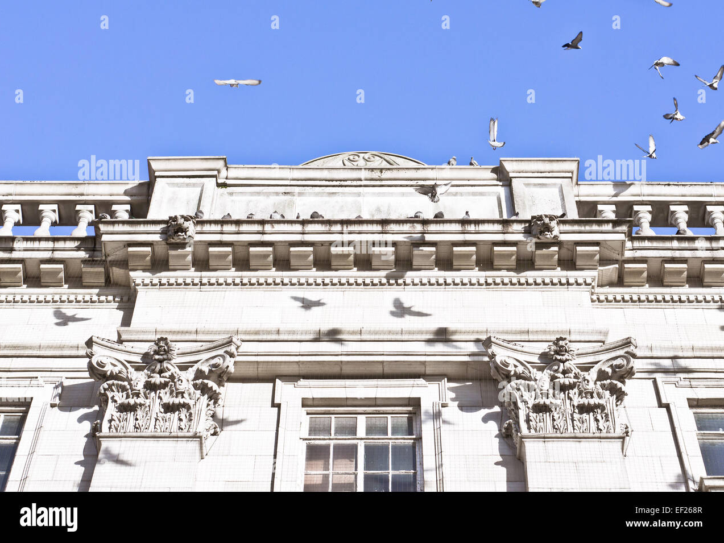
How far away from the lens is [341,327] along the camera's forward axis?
19625 millimetres

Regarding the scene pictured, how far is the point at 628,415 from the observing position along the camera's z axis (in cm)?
1852

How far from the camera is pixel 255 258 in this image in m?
20.8

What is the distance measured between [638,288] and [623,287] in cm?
28

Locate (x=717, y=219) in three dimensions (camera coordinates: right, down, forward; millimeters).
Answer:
(6820, -993, 22411)

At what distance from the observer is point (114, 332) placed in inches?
797

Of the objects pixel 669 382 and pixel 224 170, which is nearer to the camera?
pixel 669 382

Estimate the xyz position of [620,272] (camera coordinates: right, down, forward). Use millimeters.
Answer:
(4643, 20, 21003)

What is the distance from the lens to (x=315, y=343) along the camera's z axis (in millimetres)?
19515

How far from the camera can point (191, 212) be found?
2208 cm

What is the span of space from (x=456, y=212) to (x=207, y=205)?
15.5 ft

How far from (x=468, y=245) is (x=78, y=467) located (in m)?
7.67

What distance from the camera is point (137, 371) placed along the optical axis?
1881cm

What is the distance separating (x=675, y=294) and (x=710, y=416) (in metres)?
2.75

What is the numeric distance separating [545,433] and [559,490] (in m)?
0.98

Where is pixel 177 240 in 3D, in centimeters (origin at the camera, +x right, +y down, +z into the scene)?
(-326, -54, 2064)

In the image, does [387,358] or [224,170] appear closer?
[387,358]

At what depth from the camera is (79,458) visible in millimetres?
17903

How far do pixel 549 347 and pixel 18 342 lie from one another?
893 centimetres

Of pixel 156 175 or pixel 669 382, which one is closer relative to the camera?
pixel 669 382
